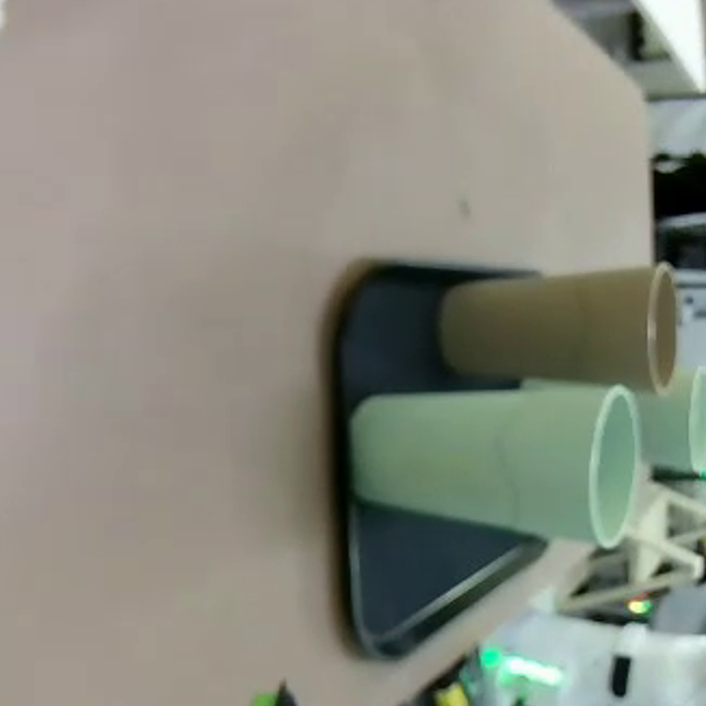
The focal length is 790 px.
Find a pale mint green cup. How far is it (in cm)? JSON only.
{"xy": [520, 460], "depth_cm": 40.6}
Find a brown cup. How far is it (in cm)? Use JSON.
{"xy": [596, 328], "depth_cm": 48.9}
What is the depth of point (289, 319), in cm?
42.2
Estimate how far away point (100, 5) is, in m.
0.293
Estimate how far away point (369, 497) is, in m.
0.471
